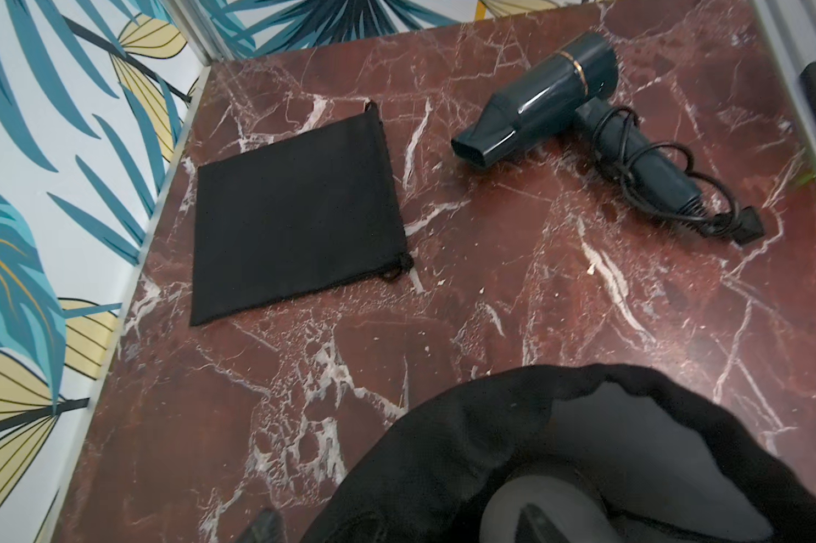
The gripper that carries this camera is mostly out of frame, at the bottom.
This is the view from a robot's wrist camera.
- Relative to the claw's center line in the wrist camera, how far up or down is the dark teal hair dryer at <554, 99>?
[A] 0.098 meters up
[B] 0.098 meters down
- A
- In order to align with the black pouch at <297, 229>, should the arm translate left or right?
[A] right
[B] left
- B
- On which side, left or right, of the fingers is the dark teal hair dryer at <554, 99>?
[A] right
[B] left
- A
